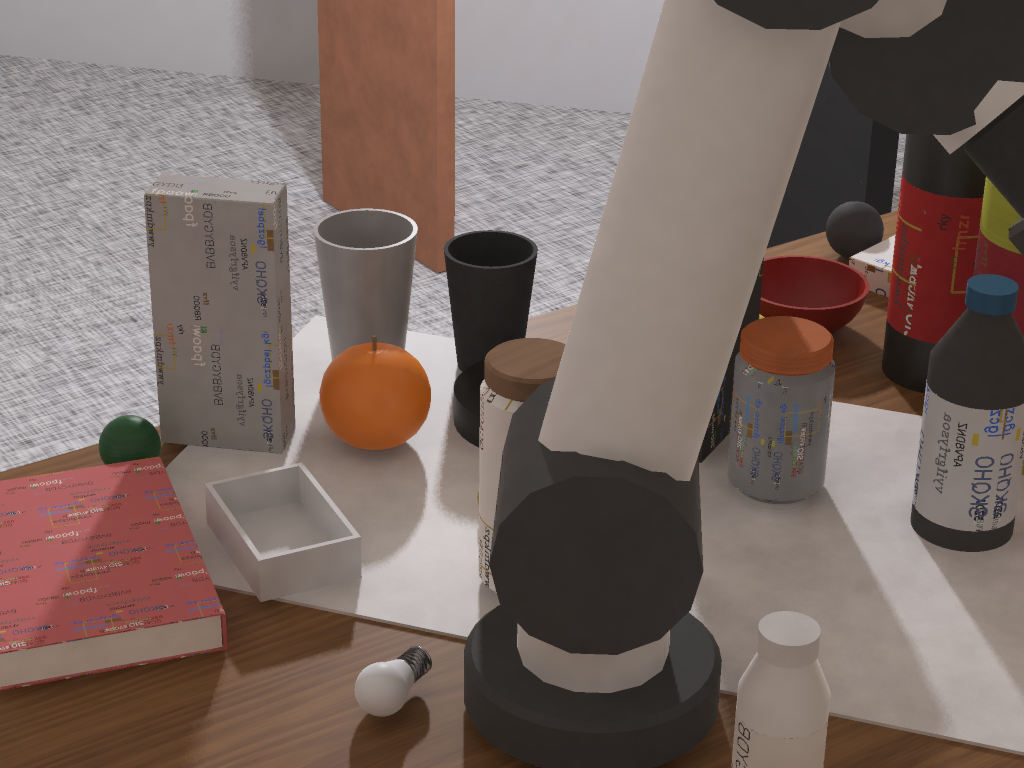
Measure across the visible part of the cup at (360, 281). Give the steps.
Actual span ≈ 6.4 cm
Edges: (321, 287), (412, 274)
Apparent span = √((412 − 321)² + (287 − 274)²) = 92 px
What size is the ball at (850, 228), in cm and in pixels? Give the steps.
Actual span ≈ 4.5 cm
Edges: (828, 239), (879, 214)
Apparent span = √((879 − 828)² + (239 − 214)²) = 57 px
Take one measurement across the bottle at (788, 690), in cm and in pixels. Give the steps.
Actual span ≈ 4.4 cm
Edges: (738, 687), (829, 694)
Apparent span = √((829 − 738)² + (694 − 687)²) = 91 px
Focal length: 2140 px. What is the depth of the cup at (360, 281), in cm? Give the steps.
Distance = focal length × actual span / apparent span = 2140 × 6.4 / 92 = 148.9 cm
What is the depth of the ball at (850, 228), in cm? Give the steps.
Distance = focal length × actual span / apparent span = 2140 × 4.5 / 57 = 168.9 cm
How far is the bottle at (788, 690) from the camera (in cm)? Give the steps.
Distance = focal length × actual span / apparent span = 2140 × 4.4 / 91 = 103.5 cm
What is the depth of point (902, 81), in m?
1.043
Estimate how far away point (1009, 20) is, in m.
1.026
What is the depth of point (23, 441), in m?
3.203
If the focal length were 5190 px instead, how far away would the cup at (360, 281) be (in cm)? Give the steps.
Distance = focal length × actual span / apparent span = 5190 × 6.4 / 92 = 361.0 cm
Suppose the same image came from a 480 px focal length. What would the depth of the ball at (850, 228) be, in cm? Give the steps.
Distance = focal length × actual span / apparent span = 480 × 4.5 / 57 = 37.9 cm
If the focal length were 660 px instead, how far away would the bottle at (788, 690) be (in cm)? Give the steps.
Distance = focal length × actual span / apparent span = 660 × 4.4 / 91 = 31.9 cm
